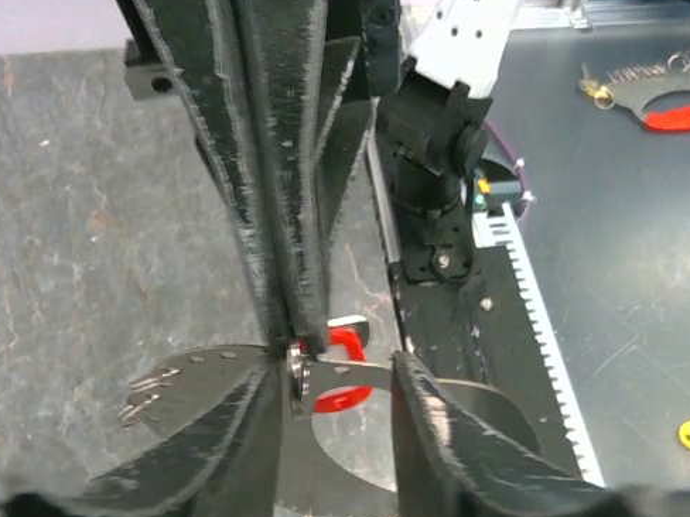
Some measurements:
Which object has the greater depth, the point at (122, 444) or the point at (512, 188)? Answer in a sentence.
Of the point at (122, 444) and the point at (512, 188), the more remote from the camera is the point at (512, 188).

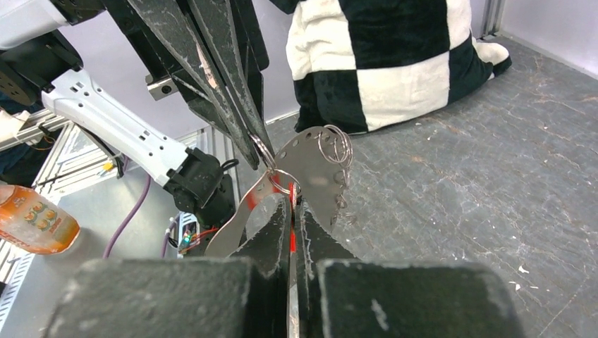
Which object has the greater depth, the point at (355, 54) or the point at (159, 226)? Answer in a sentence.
Of the point at (355, 54) and the point at (159, 226), the more remote from the camera is the point at (159, 226).

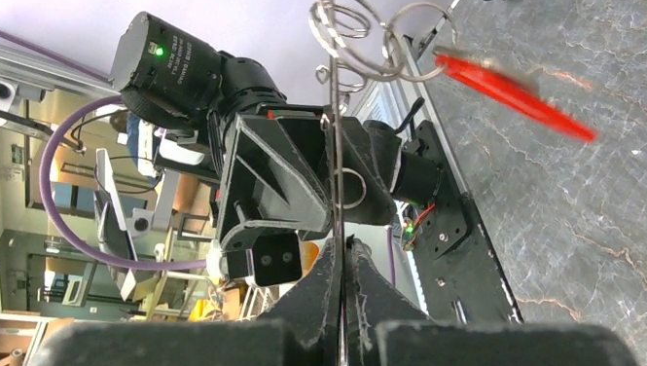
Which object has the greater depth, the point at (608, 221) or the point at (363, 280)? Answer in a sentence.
Of the point at (608, 221) and the point at (363, 280), the more remote from the camera is the point at (608, 221).

